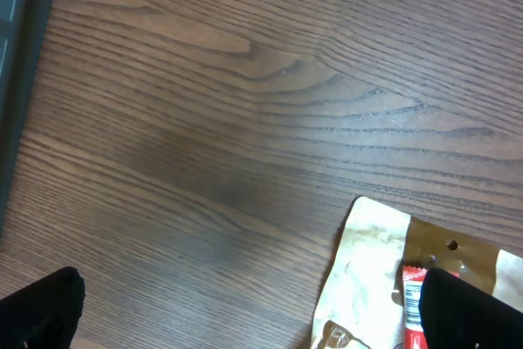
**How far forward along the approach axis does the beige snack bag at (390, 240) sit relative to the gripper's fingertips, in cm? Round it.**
12cm more.

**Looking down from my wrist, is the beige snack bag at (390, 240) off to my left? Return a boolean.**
false

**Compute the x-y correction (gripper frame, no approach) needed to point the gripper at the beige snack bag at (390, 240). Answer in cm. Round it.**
It's 11cm to the right and 8cm down.

